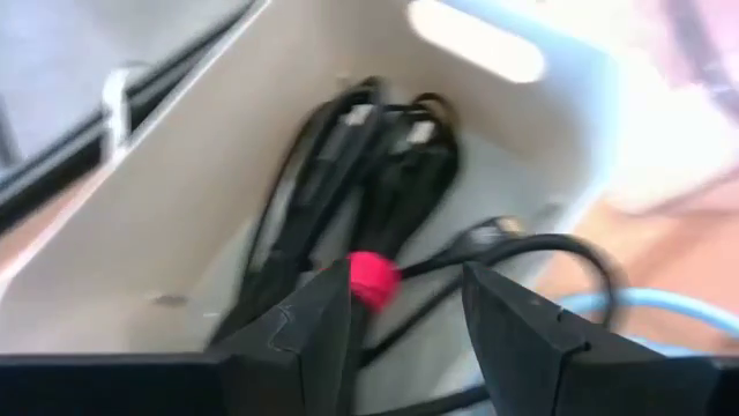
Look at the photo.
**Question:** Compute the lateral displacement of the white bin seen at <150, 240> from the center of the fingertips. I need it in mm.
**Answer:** 103 mm to the left

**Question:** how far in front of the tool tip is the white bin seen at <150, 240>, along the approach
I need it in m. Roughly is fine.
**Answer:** 0.05 m

